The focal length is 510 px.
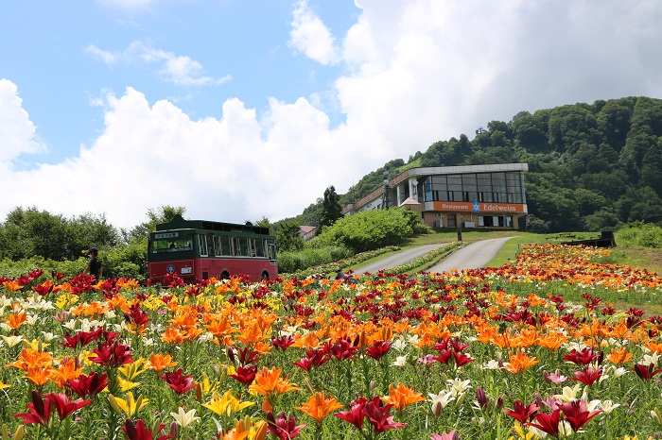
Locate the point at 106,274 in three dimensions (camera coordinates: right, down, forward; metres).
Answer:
(-10.85, 2.63, 24.45)

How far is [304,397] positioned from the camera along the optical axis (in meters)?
2.94

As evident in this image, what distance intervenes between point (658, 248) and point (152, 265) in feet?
88.9

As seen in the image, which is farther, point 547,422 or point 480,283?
point 480,283

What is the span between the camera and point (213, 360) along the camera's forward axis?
13.0 ft

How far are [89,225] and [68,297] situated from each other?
48.0 metres

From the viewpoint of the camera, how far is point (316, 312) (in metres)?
6.14

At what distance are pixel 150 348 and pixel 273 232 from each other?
6187cm

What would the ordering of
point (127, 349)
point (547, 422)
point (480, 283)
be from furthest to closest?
point (480, 283) > point (127, 349) > point (547, 422)

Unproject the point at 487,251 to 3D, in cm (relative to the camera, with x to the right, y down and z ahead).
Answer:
(1073, 217, 3472)

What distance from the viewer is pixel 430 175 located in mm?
70250

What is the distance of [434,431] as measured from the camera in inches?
94.8

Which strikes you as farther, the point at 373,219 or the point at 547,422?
the point at 373,219

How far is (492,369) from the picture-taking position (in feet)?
11.6

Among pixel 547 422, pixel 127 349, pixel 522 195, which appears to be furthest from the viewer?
pixel 522 195

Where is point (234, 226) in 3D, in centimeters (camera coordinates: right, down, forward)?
(-413, 26, 2158)

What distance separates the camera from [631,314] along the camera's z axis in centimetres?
557

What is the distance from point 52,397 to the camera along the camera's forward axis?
1.67 meters

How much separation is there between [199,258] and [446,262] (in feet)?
54.5

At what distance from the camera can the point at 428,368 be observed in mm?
3672

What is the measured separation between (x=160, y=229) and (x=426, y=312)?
16.6 meters

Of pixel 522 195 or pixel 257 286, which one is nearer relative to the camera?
pixel 257 286

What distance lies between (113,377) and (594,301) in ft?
20.8
